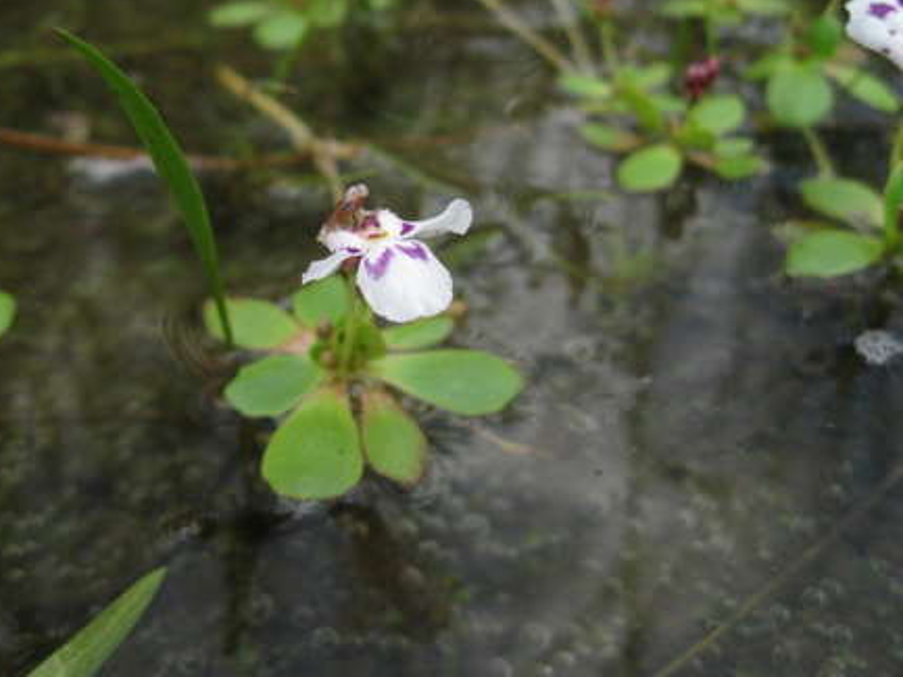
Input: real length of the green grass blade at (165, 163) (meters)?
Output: 0.033
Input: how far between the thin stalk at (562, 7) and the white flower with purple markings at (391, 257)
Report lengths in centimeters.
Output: 10.0
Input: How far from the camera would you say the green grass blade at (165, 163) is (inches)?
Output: 5.4
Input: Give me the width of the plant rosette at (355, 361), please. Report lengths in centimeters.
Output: 3.0
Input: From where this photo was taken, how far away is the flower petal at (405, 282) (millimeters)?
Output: 131
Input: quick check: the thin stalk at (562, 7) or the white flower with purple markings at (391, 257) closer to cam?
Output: white flower with purple markings
